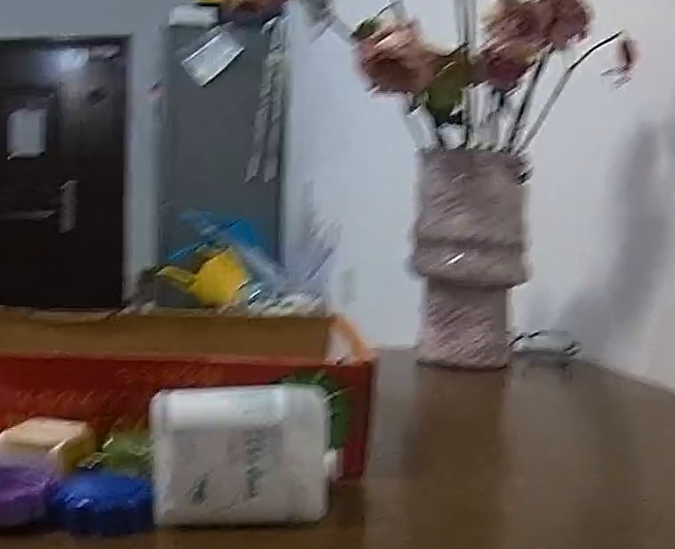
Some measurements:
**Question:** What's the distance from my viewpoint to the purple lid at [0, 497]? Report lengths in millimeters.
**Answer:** 326

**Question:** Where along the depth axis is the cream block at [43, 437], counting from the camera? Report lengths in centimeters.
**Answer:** 39.0

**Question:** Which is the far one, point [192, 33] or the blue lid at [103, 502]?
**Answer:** point [192, 33]

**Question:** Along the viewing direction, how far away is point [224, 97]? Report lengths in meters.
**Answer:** 3.381

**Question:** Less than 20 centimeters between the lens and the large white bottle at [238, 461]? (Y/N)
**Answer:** N

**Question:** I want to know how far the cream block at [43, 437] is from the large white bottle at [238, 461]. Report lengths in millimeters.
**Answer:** 119

